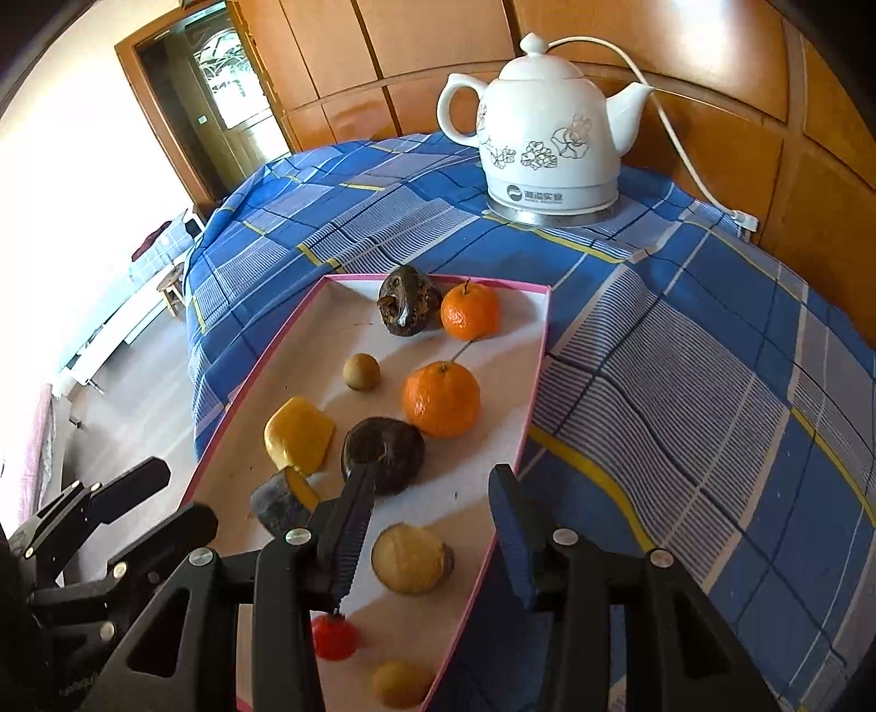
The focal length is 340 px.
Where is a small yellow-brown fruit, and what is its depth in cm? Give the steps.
Position in the image: (360, 369)
Edge pixels: (361, 353), (361, 390)
Apparent size = 390 - 353 = 37 px
Actual size: about 2.4 cm
Depth = focal length * actual size / apparent size = 340 * 2.4 / 37 = 22.1 cm
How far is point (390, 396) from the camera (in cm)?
21.5
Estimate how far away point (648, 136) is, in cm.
27.3
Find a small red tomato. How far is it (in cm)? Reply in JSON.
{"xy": [335, 636], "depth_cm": 11.7}
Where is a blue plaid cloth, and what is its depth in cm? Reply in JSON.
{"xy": [704, 419], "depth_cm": 15.5}
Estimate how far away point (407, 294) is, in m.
0.212
